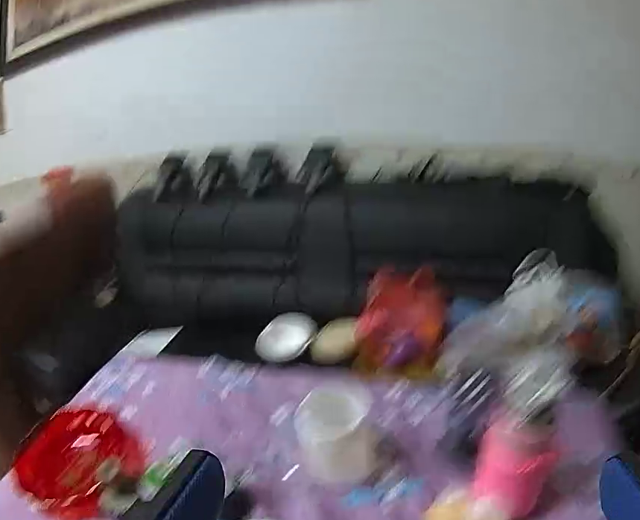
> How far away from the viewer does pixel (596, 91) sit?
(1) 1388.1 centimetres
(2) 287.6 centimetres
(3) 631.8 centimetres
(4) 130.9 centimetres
(4)
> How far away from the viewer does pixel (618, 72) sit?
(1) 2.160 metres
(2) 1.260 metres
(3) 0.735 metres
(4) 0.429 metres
(2)
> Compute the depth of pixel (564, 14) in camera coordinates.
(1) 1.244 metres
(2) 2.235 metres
(1)
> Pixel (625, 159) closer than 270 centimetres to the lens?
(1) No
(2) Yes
(2)
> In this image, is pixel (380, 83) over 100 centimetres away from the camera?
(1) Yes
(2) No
(1)
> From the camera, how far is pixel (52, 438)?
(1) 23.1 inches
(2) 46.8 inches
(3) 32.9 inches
(1)
